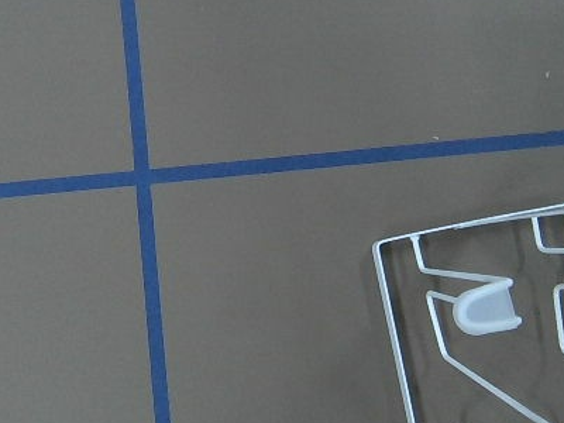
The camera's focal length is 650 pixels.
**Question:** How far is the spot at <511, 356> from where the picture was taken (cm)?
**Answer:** 43.9 cm

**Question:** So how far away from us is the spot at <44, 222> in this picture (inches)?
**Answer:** 16.7 in

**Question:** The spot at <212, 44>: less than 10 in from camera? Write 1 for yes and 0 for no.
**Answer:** 0

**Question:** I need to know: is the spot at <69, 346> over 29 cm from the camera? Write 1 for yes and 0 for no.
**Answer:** 1

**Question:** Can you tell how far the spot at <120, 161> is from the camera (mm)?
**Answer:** 432 mm

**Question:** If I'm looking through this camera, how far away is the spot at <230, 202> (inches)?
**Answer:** 17.1 in

